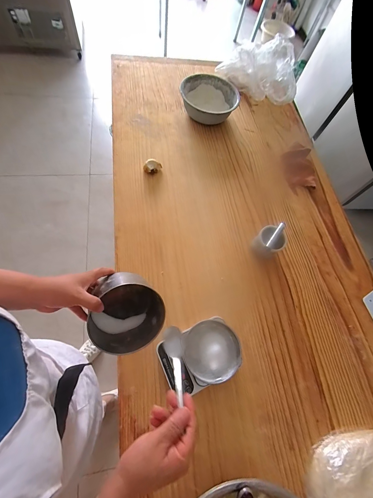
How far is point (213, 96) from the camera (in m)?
0.852
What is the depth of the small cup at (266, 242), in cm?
65.4
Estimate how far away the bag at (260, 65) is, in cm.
93.2
